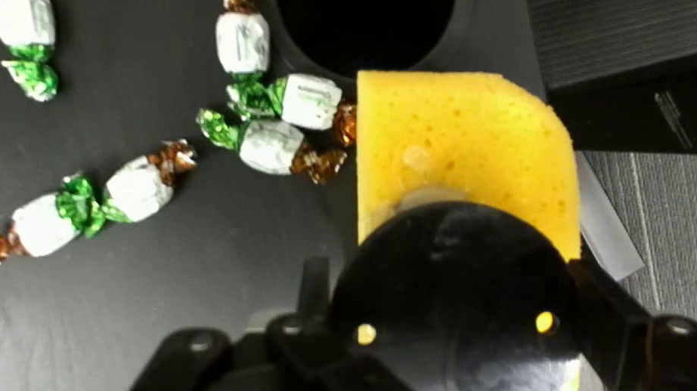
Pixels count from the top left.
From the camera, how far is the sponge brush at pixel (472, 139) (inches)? Close to 6.6 in.
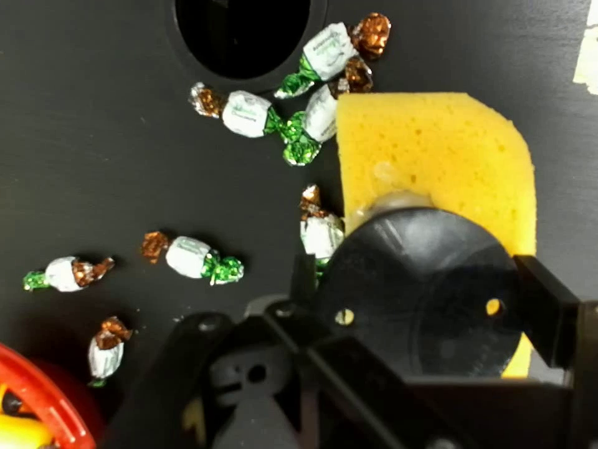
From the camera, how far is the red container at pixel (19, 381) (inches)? Close to 9.9 in.
